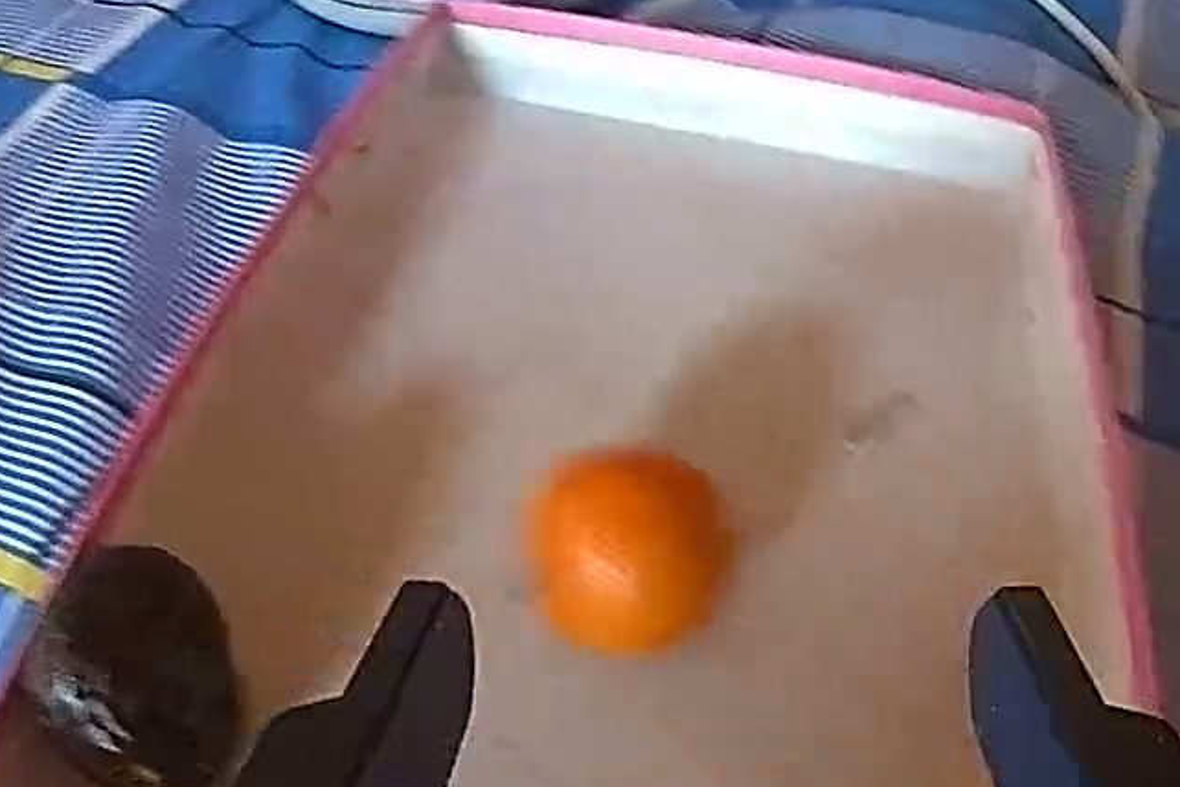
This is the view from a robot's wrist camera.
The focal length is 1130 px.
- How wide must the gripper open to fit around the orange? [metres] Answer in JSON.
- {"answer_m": 0.036}
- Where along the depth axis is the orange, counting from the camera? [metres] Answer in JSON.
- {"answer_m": 0.183}
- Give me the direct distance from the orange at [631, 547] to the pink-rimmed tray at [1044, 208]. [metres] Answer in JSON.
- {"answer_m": 0.164}
